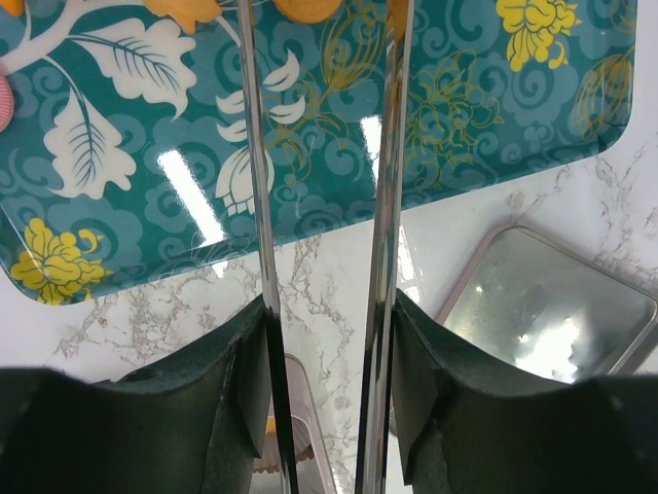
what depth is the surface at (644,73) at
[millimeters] 252 millimeters.
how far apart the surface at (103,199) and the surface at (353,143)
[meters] 0.146 meters.
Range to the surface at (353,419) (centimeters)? 31.6 centimeters.
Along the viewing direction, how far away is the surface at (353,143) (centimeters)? 23.7 centimeters.
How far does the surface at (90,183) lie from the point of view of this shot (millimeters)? 222 millimeters.
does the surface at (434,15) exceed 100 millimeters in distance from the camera Yes.
